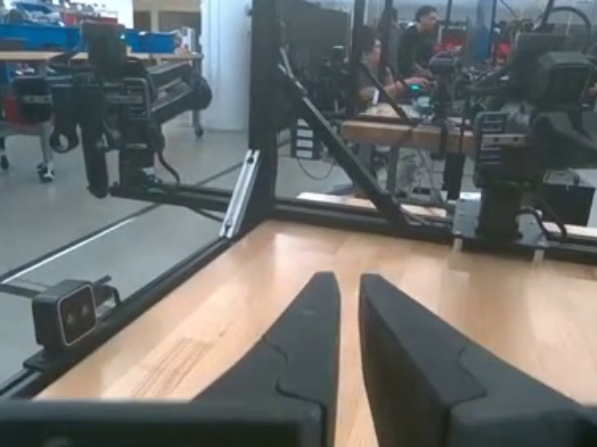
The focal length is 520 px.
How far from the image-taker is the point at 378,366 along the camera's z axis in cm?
8.8

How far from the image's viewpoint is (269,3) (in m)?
0.749

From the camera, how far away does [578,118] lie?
53.3 centimetres

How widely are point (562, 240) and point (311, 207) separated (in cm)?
38.1

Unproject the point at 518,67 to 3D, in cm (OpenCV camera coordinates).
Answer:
(26.0, -18.4, 61.0)

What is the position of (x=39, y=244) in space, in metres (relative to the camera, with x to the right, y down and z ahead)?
(-1.480, 0.118, 2.917)

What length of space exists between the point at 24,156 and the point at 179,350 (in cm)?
538.0

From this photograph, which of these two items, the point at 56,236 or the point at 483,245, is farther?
the point at 56,236

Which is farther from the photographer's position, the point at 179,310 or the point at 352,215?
the point at 352,215

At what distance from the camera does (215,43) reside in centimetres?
535.7

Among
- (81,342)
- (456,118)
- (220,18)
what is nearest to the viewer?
(81,342)

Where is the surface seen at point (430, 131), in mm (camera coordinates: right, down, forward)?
(516, -361, 2021)

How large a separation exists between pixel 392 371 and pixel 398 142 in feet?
6.735

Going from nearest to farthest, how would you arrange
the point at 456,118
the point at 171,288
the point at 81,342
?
the point at 81,342 < the point at 171,288 < the point at 456,118

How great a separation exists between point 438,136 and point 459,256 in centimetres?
139.2

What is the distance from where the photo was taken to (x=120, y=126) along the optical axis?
2.878 feet

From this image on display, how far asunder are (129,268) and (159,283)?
223.6cm

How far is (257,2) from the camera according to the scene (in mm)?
751

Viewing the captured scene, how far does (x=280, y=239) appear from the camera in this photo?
0.756m

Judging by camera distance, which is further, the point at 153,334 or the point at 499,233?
the point at 499,233

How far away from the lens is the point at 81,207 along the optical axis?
3627 millimetres

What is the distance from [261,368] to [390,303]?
0.105ft

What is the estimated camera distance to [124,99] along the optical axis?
0.859 meters
